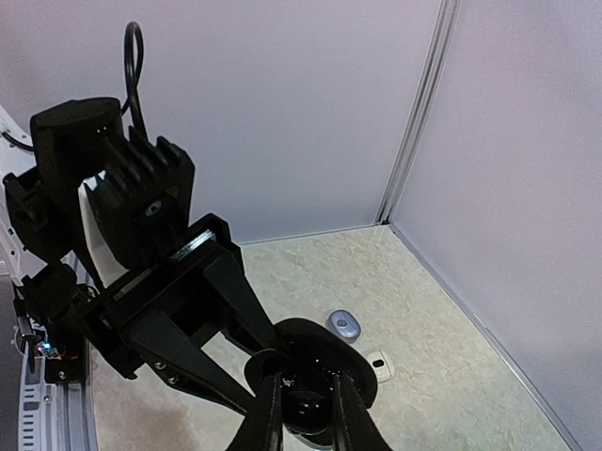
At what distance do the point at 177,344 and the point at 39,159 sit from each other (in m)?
0.14

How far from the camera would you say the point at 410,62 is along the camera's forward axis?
628 millimetres

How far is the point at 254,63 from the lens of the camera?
1.663 feet

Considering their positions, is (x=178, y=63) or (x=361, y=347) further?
(x=361, y=347)

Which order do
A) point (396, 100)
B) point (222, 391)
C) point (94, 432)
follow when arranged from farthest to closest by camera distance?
point (396, 100), point (94, 432), point (222, 391)

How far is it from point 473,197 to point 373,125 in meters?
0.27

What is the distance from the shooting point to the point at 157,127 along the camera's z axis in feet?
1.64

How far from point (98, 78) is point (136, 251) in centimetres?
46.5

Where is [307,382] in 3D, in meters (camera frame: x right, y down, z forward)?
(0.002, 0.065, 0.121)

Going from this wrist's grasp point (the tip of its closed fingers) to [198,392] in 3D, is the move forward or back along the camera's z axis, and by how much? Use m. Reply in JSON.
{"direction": "forward", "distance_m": 0.056}

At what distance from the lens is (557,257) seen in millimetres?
442

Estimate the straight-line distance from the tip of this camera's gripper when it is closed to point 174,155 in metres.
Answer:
0.09

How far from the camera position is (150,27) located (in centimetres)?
39.7

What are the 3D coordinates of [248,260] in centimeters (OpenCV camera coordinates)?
(-10.9, 7.4, 64.4)

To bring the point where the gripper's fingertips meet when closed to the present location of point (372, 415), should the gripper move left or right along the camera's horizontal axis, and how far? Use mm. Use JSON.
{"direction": "right", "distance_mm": 102}

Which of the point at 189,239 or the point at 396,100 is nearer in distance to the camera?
the point at 189,239

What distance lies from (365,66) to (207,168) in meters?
0.38

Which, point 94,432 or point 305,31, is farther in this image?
point 305,31

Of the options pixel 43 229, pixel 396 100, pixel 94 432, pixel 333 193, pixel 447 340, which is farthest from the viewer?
pixel 333 193

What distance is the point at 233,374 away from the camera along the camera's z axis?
1.428 ft

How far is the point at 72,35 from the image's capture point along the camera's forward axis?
1.130 feet

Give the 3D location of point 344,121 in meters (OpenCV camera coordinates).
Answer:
(0.090, -0.219, 0.658)

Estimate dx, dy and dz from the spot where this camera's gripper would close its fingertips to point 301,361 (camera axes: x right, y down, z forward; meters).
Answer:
(-0.002, 0.005, 0.033)

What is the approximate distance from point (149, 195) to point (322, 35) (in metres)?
0.55

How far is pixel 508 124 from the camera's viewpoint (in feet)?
1.66

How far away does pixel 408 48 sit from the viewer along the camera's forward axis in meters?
0.60

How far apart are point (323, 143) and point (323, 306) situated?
13.28 inches
